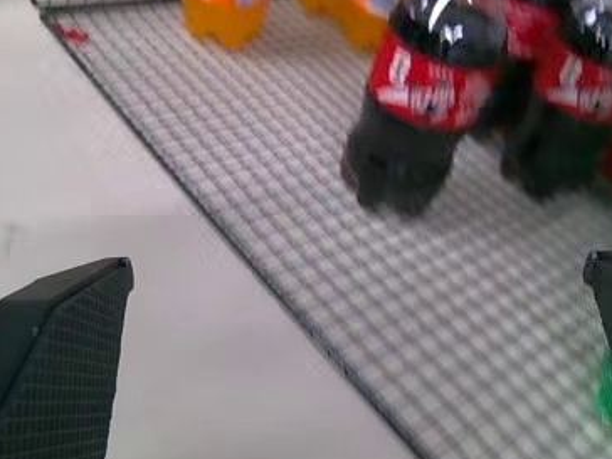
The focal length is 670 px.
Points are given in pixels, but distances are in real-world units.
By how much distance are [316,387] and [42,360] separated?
217 mm

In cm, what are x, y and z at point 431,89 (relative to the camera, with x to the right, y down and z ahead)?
(6.1, -6.7, 32.2)

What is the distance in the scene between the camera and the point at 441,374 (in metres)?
0.301

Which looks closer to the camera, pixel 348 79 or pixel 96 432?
pixel 96 432

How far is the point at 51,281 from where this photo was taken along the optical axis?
0.277 ft

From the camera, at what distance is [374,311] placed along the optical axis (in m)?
0.320

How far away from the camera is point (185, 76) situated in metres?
0.430

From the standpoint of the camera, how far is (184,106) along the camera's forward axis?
1.331ft

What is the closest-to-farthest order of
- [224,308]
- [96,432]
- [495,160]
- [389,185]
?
[96,432] → [224,308] → [389,185] → [495,160]

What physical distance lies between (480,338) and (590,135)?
14.9 centimetres

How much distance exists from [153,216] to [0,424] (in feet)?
0.896

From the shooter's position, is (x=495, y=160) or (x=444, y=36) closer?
(x=444, y=36)

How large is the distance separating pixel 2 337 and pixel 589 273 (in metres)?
0.080

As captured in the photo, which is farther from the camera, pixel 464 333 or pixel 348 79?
pixel 348 79

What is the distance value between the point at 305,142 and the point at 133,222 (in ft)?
0.439

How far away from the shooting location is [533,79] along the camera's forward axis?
1.308ft

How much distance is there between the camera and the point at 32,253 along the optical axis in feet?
0.958

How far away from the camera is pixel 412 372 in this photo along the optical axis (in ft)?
0.975

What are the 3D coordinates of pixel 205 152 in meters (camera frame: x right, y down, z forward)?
(-0.056, -0.044, 0.378)

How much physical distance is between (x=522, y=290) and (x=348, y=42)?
0.253m

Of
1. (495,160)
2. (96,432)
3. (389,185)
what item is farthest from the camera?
(495,160)

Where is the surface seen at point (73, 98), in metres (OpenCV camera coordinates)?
(-0.135, -0.076, 0.384)

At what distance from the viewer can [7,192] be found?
31.5 centimetres
